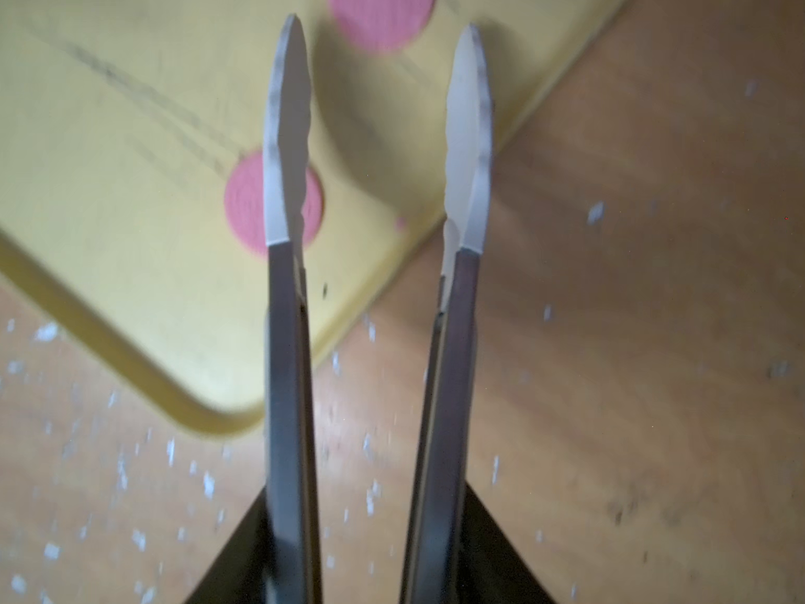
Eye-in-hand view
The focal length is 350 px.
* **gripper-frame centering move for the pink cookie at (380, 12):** Right: 0.8 cm, up: 11.9 cm.
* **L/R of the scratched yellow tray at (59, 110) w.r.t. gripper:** Left.
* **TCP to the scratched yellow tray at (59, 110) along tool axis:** 10.5 cm.
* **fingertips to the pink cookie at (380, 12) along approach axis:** 11.0 cm.
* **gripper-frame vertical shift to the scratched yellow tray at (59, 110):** Up: 8.6 cm.
